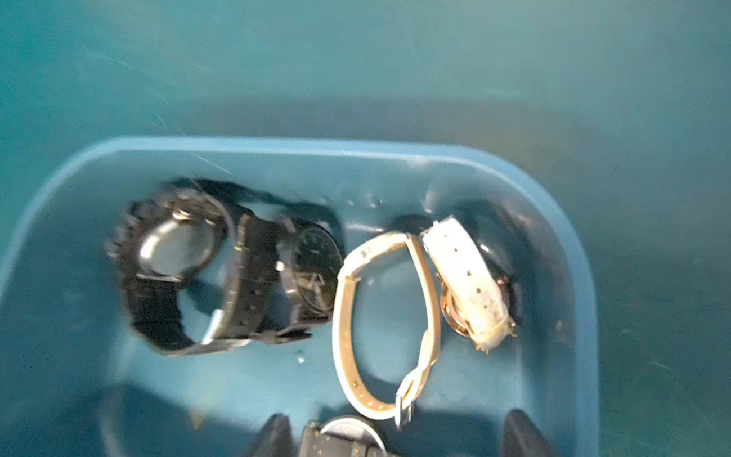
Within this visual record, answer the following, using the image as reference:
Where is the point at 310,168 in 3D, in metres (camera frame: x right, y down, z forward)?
(-0.023, -0.024, 0.167)

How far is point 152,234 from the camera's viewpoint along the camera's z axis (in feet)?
0.608

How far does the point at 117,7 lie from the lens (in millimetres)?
306

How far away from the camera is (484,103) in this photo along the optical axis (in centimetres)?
20.1

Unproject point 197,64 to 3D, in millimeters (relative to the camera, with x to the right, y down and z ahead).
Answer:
(-114, -104, 266)

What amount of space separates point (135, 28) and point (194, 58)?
0.067m

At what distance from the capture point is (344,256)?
18.8 cm

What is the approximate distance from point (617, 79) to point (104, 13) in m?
0.363

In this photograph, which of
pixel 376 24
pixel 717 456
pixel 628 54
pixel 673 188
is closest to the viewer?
pixel 717 456

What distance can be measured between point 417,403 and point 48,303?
0.581 feet

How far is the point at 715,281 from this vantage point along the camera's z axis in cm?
15.2

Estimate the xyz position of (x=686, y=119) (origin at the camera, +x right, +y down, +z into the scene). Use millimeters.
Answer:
(152, -48, 171)

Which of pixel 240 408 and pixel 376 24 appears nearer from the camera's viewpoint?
pixel 240 408

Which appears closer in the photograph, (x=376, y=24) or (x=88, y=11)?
(x=376, y=24)

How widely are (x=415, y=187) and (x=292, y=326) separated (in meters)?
0.078

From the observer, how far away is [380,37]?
9.06 inches

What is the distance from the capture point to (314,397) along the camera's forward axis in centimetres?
18.5

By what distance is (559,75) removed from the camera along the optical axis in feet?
0.635

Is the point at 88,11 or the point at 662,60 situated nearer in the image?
the point at 662,60

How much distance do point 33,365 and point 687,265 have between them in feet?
0.966

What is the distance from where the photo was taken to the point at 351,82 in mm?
228

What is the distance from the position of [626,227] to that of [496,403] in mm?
95

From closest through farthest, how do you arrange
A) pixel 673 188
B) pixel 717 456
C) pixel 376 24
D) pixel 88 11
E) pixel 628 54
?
pixel 717 456 < pixel 673 188 < pixel 628 54 < pixel 376 24 < pixel 88 11
